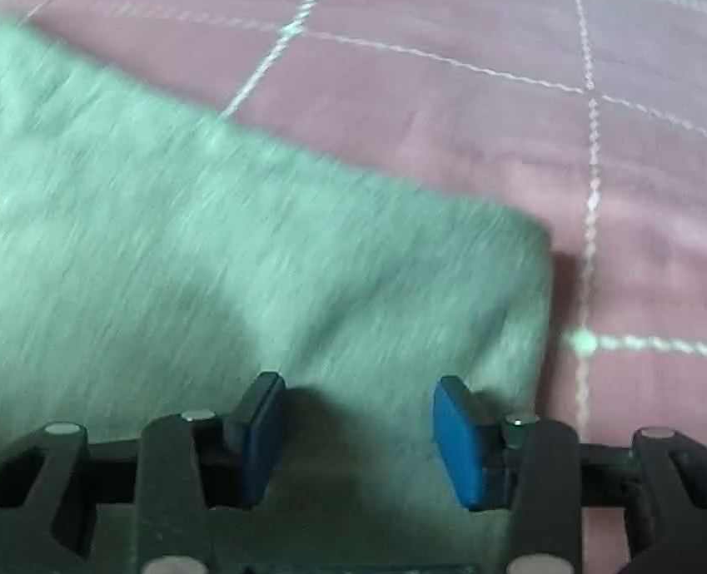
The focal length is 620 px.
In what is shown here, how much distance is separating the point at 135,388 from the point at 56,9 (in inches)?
9.21

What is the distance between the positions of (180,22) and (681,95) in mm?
254

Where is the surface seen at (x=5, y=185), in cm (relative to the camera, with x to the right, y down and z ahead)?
(-12.2, -3.4, 19.0)

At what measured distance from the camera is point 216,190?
19.6 cm

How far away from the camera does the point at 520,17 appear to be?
0.981ft

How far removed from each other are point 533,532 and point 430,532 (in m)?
0.078

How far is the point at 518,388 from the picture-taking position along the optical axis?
0.158 m

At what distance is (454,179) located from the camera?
0.219 meters

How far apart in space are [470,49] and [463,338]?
6.66 inches

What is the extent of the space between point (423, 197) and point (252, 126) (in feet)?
0.261

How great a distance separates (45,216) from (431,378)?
0.131 meters

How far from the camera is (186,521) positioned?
0.069 m

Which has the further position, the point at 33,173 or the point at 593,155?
the point at 593,155

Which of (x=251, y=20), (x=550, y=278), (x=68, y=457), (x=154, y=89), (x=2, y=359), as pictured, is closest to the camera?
(x=68, y=457)

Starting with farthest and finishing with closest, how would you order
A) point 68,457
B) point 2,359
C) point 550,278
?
point 550,278 > point 2,359 > point 68,457

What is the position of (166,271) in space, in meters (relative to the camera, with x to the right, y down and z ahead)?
(-0.054, -0.004, 0.173)

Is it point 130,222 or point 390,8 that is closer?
point 130,222

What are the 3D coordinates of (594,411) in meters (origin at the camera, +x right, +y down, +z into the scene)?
(0.070, 0.037, 0.169)

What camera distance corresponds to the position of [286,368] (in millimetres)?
157

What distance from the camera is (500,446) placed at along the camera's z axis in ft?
0.335

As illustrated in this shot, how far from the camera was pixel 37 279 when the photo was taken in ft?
0.545

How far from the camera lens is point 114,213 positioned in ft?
0.613
